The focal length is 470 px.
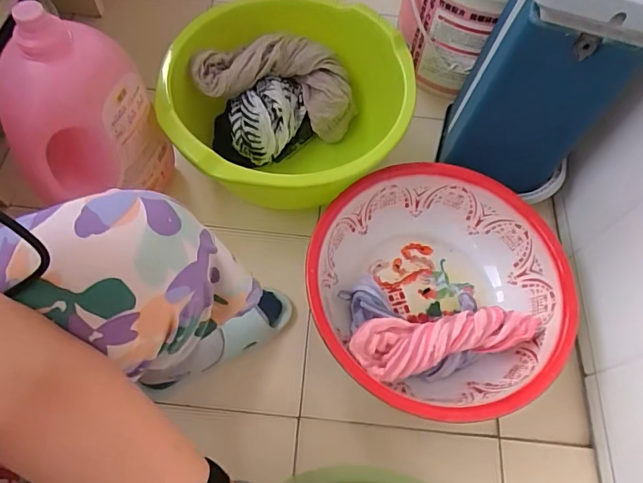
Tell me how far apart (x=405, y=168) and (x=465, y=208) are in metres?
0.128

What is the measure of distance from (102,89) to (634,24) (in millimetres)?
636

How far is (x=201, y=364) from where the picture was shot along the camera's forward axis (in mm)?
653

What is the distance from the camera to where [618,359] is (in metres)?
0.677

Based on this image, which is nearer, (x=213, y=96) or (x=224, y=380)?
(x=224, y=380)

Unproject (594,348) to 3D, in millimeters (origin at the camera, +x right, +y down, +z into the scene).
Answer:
(419, 164, 741)

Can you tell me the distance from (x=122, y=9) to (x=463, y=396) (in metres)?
1.056

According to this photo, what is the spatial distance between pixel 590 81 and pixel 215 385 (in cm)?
67.9

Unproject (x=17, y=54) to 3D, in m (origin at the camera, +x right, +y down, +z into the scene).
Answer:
(-0.356, -0.220, 0.543)

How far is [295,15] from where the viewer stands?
0.820m

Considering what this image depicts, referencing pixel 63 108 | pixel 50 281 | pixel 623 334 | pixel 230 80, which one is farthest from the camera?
pixel 230 80

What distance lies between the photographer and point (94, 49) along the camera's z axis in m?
0.579

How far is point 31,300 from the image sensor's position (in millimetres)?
310

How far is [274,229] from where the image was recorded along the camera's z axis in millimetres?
824

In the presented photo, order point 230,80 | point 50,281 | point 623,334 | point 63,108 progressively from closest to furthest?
point 50,281 < point 63,108 < point 623,334 < point 230,80

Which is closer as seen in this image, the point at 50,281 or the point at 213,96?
the point at 50,281

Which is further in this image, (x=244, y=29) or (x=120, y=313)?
(x=244, y=29)

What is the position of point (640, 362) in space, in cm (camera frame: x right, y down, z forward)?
(42.4, 16.0, 64.1)

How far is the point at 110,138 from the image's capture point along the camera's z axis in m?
0.644

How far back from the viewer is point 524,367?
2.231ft

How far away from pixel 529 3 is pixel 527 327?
440 millimetres

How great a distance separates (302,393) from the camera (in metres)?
0.723

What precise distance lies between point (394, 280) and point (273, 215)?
23.4 centimetres
